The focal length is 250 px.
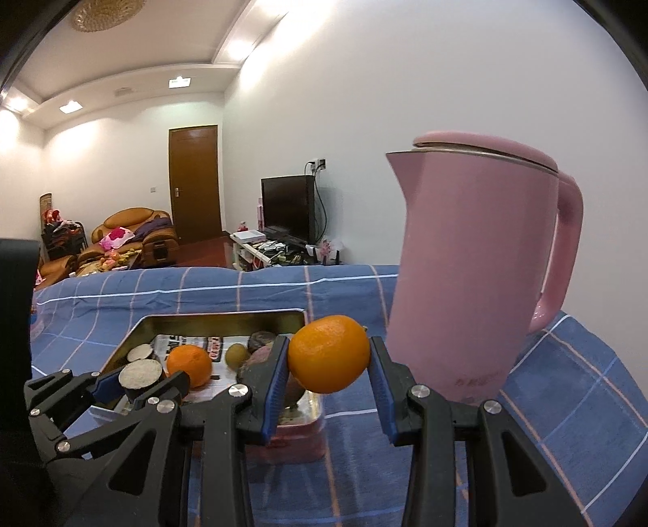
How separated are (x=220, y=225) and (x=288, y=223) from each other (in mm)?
3013

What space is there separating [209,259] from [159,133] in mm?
2505

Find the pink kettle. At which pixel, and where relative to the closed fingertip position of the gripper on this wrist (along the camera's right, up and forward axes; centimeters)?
[478,267], offset (9.3, 4.4, 0.4)

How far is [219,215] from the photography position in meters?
4.12

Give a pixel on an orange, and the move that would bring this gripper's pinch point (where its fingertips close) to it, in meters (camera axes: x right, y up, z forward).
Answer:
(329, 354), offset (0.000, 0.006, -0.029)

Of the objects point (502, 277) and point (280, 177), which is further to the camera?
point (280, 177)

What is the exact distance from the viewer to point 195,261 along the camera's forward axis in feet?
10.00

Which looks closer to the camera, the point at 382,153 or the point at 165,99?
the point at 382,153

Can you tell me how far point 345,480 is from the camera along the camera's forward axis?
0.13 metres

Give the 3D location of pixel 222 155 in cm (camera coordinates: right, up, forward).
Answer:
(-185.6, 219.2, 375.5)

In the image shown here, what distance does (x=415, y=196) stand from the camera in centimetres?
15.8

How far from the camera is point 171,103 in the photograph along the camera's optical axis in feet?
9.36

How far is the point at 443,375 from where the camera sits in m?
0.17

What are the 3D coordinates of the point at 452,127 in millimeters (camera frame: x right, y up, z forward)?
(509, 614, 778)

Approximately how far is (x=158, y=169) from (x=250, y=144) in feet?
6.67

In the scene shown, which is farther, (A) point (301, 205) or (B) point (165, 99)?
(B) point (165, 99)

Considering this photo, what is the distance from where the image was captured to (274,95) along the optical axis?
188.1 cm

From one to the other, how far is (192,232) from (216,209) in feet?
1.91

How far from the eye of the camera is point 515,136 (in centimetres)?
57.4
